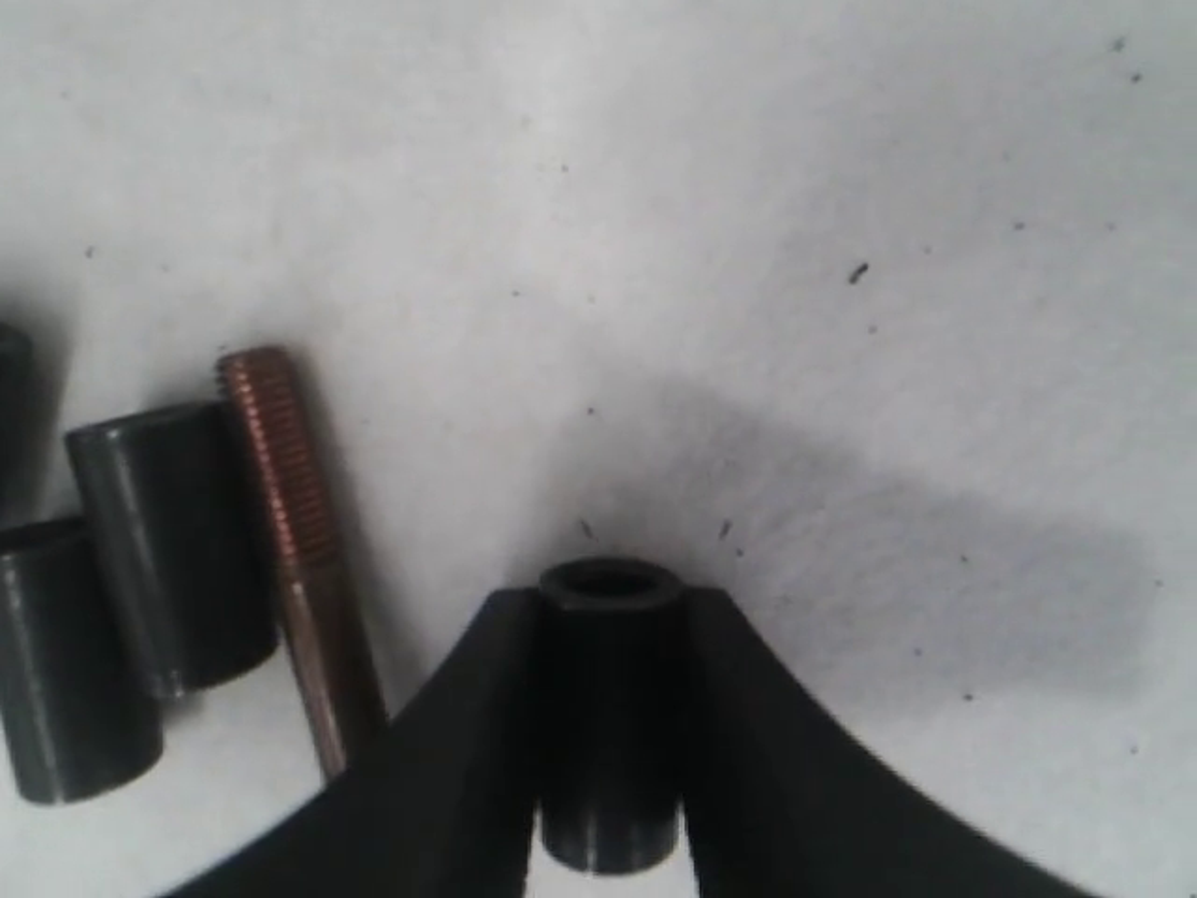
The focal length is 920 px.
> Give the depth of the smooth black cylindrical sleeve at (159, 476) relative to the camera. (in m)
0.106
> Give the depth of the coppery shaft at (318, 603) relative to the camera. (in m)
0.113
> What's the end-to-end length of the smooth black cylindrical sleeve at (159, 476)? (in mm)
34
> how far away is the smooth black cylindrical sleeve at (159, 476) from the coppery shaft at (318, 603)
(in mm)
24
